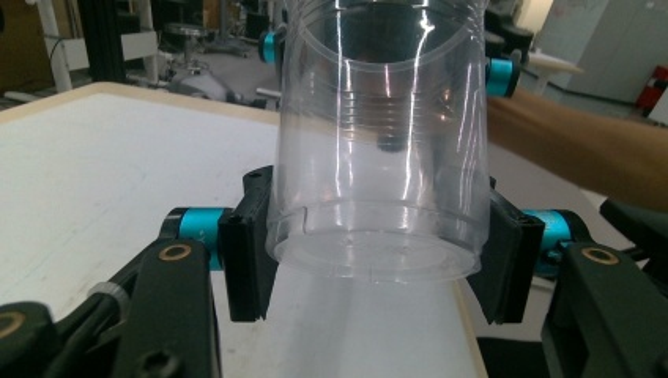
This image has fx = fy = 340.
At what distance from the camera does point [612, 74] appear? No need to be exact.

I'd estimate 4416 mm.

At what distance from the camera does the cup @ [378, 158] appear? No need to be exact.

I'd estimate 80 mm.

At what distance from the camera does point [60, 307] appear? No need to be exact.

I'd estimate 209 mm.

